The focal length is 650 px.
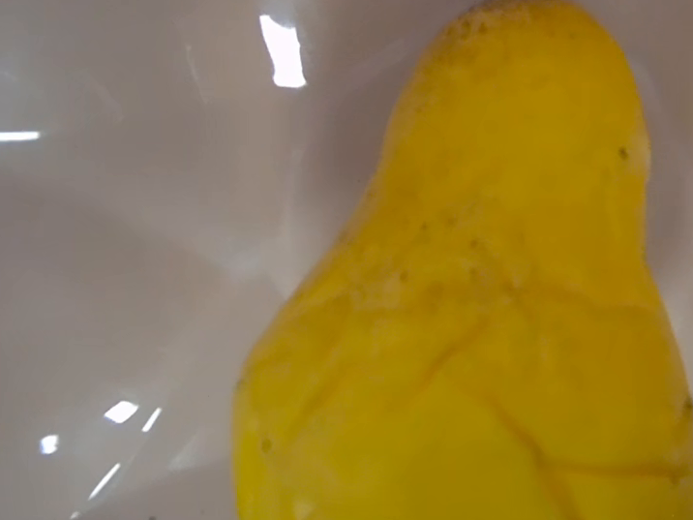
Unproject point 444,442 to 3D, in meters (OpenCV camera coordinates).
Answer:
(0.011, 0.018, 0.070)

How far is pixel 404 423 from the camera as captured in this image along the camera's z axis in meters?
0.07

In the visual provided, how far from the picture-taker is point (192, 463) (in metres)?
0.14

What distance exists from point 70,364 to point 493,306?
88 mm

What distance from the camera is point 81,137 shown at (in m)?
0.12

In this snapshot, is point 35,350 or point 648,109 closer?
point 648,109

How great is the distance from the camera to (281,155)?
121mm

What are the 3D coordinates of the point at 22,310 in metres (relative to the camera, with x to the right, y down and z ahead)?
(-0.053, 0.007, 0.126)

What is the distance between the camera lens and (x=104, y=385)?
135 millimetres

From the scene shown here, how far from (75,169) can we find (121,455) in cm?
5.3

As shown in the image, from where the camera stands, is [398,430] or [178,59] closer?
[398,430]

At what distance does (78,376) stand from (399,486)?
8.1cm

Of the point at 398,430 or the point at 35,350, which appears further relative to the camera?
the point at 35,350

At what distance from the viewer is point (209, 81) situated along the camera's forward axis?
0.11 metres

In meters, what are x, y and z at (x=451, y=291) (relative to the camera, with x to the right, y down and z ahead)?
(0.013, 0.003, 0.074)

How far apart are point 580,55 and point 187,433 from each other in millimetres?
102

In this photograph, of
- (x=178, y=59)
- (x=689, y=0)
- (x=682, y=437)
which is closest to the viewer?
(x=682, y=437)

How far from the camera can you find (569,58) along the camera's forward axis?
8.4cm

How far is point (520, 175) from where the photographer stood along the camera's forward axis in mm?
78

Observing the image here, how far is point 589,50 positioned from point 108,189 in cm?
8.4

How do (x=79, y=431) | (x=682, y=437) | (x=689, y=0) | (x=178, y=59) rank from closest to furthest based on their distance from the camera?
(x=682, y=437)
(x=689, y=0)
(x=178, y=59)
(x=79, y=431)

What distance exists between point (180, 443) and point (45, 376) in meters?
0.03

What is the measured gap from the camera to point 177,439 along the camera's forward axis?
141 mm
